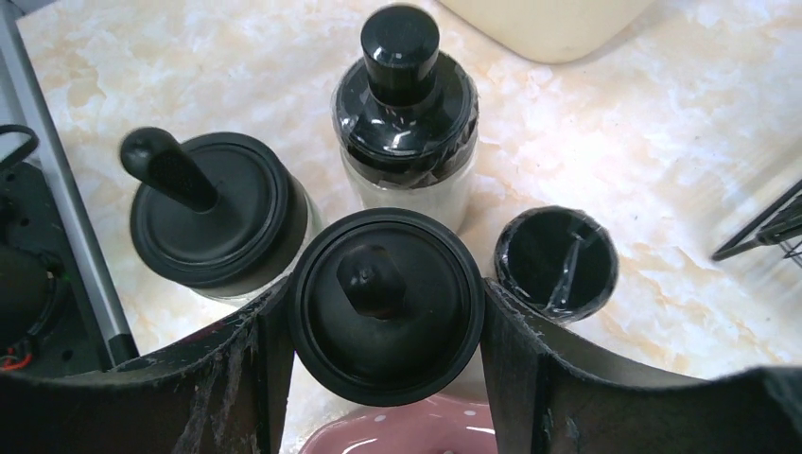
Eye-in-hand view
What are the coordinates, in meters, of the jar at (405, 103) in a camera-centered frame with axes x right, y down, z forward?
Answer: [0.001, -0.044, 0.141]
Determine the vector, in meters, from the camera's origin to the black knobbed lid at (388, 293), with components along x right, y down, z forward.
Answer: [-0.003, 0.015, 0.098]
